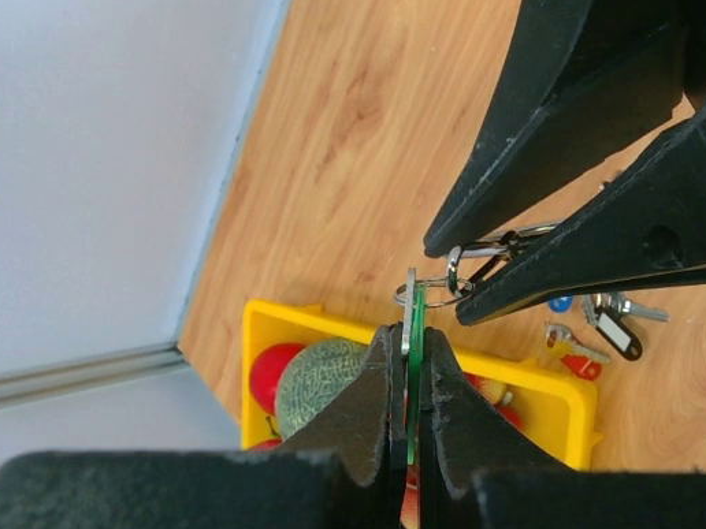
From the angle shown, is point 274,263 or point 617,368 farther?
point 274,263

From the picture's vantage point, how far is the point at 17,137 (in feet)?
1.917

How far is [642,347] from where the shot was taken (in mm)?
403

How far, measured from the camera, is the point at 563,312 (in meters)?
0.440

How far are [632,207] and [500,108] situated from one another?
3.8cm

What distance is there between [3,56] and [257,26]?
0.807ft

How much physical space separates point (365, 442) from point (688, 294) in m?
0.376

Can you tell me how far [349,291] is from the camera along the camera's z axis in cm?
60.6

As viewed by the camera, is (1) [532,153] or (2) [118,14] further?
(2) [118,14]

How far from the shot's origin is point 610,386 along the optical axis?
1.382 ft

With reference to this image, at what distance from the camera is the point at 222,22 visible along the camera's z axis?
2.087 ft

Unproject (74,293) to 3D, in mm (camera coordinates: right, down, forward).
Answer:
(-322, 34, 727)

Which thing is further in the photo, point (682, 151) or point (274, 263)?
point (274, 263)

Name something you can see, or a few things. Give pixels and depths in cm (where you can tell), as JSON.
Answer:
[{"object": "green key tag", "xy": [415, 320], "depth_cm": 12.2}, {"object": "thin silver keyring", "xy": [435, 290]}]

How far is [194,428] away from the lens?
79.6 cm

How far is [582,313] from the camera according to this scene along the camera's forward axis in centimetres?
43.2

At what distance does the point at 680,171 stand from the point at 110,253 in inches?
28.45

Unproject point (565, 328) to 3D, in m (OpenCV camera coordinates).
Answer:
(0.164, 0.050, 0.440)
